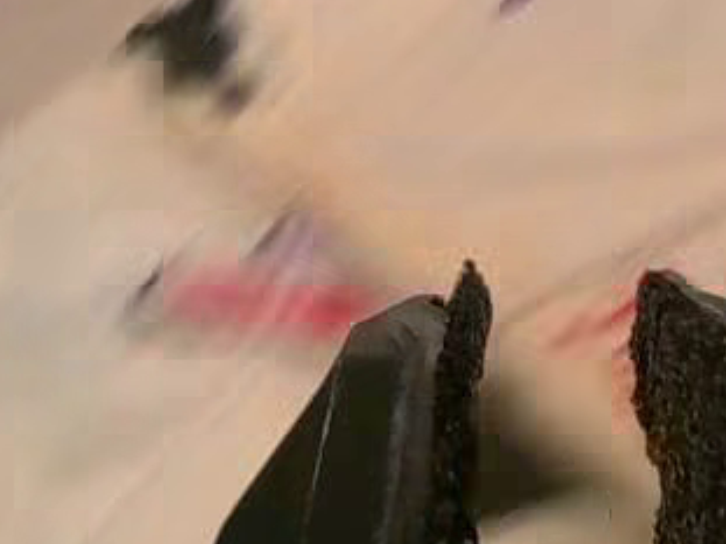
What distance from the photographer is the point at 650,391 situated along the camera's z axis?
0.108 metres

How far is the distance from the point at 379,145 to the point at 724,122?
0.464ft

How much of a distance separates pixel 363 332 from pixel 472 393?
1.4 centimetres

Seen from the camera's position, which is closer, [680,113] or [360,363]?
[360,363]

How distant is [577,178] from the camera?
0.296 meters

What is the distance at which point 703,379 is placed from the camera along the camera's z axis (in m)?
0.085

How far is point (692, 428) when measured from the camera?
0.291 ft

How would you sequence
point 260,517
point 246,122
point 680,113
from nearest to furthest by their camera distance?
point 260,517, point 680,113, point 246,122

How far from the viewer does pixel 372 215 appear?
0.344 metres

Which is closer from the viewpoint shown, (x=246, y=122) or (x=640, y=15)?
(x=640, y=15)

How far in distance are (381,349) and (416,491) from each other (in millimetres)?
18

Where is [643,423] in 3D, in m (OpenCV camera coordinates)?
(0.034, 0.018, 0.110)

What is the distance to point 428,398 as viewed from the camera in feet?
0.251

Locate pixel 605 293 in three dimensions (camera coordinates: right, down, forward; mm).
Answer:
(70, 6, 263)

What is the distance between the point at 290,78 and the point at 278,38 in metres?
0.037

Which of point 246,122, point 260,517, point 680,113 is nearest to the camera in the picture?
point 260,517

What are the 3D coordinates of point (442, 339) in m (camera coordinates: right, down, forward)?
(0.007, 0.006, 0.085)

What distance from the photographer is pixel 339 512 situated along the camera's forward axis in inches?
2.67

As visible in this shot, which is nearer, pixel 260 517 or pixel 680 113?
pixel 260 517

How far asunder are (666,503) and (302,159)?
12.14 inches

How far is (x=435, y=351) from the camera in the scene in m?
0.082

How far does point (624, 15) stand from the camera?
328 mm

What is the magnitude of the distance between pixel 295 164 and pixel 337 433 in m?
0.326
